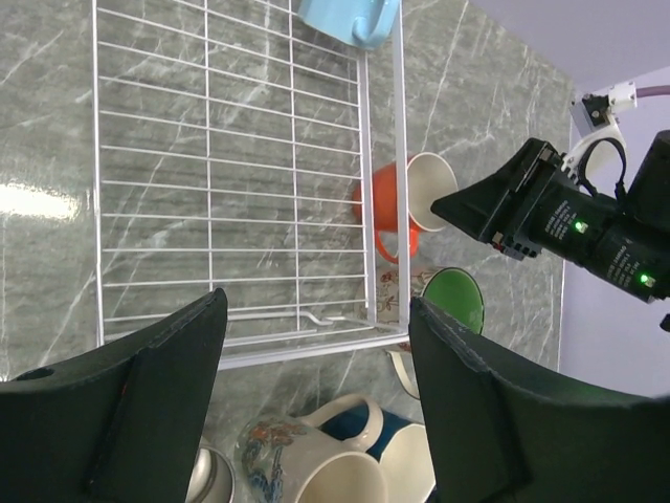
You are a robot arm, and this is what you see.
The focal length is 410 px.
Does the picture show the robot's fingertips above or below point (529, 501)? above
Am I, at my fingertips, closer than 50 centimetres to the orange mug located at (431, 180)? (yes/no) yes
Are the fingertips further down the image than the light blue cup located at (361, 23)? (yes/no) yes
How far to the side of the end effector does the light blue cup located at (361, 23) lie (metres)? 0.03 metres right
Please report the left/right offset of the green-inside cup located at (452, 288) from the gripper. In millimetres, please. 136 millimetres right
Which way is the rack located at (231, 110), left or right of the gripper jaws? left
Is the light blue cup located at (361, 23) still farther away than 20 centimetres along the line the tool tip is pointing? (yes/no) yes
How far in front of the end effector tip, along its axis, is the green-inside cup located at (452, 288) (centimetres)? 18 centimetres
